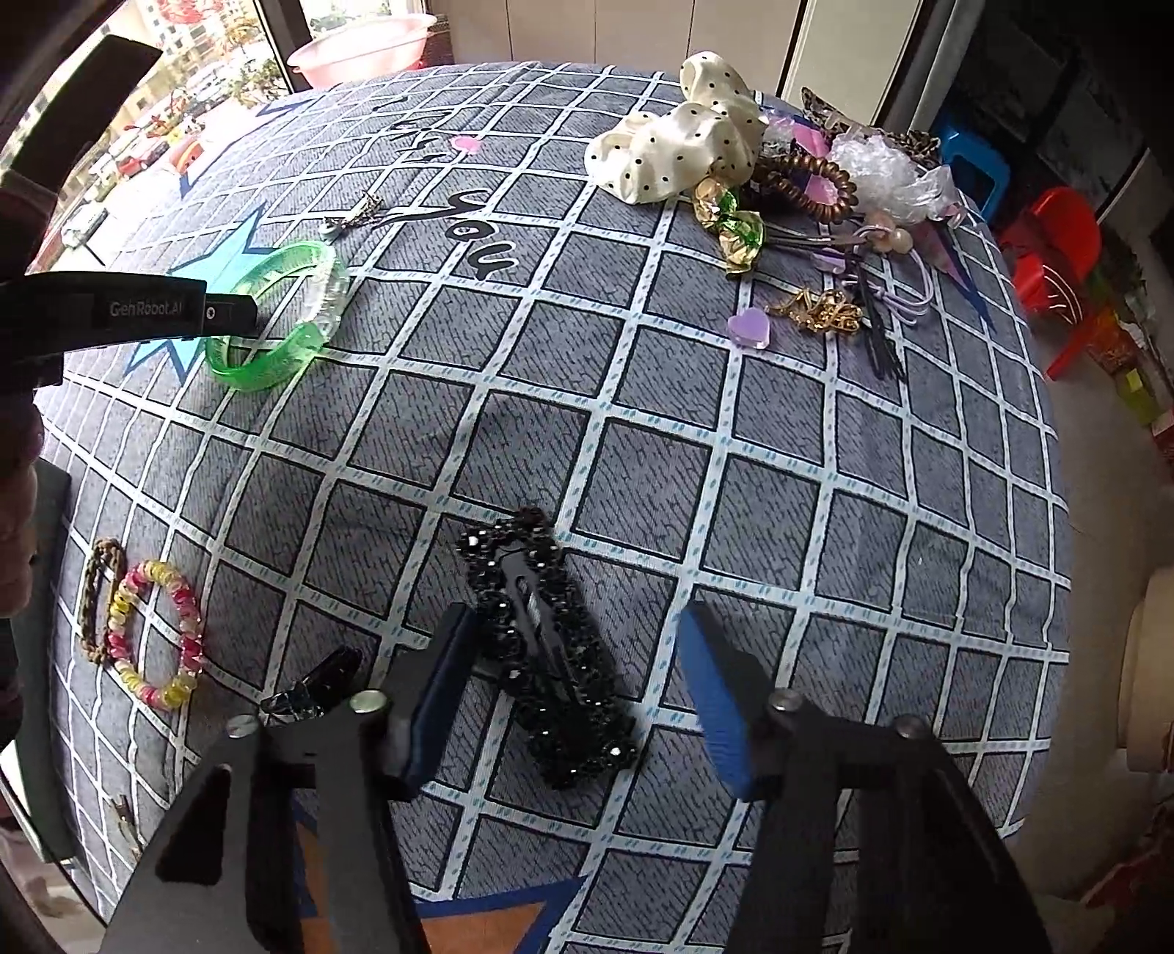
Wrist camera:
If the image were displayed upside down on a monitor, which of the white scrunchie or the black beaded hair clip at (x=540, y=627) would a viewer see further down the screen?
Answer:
the white scrunchie
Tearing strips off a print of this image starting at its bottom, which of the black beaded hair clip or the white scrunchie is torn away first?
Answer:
the black beaded hair clip
